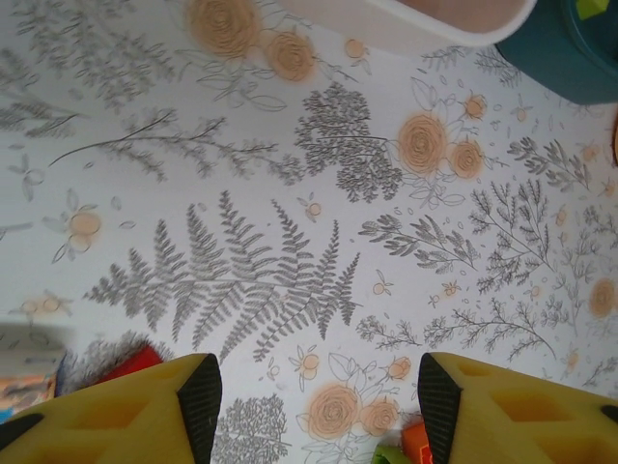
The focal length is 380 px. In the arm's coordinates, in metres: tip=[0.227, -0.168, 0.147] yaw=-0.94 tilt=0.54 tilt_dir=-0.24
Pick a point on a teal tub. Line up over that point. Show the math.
Teal tub: pixel (565, 52)
Going straight down, the gripper lands at: (220, 269)
Error right in the picture ≈ 0.211 m
Error up in the picture ≈ 0.127 m
Picture right, in the arm's axes = (cos(yaw), sin(yaw)) = (cos(-0.94), sin(-0.94)) = (0.590, -0.808)
Picture up, in the arm's axes = (-sin(yaw), cos(yaw)) = (0.808, 0.590)
Move = error right × picture right + error up × picture up = 0.211 × (0.590, -0.808) + 0.127 × (0.808, 0.590) = (0.227, -0.096) m
Goal = tip + move = (0.227, -0.168) + (0.227, -0.096) = (0.454, -0.264) m
Length of the move = √(0.227² + (-0.096)²) = 0.246 m
Lined up before the move (within 0.02 m)? 0.246 ≥ 0.02, so no
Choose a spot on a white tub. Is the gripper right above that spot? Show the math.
White tub: pixel (396, 26)
Going straight down, the gripper lands at: (220, 269)
Error right in the picture ≈ 0.083 m
Error up in the picture ≈ 0.124 m
Picture right, in the arm's axes = (cos(yaw), sin(yaw)) = (cos(-0.94), sin(-0.94)) = (0.590, -0.808)
Picture up, in the arm's axes = (-sin(yaw), cos(yaw)) = (0.808, 0.590)
Move = error right × picture right + error up × picture up = 0.083 × (0.590, -0.808) + 0.124 × (0.808, 0.590) = (0.149, 0.006) m
Goal = tip + move = (0.227, -0.168) + (0.149, 0.006) = (0.376, -0.162) m
Length of the move = √(0.149² + 0.006²) = 0.149 m
Lined up (within 0.02 m)? 0.149 ≥ 0.02, so no
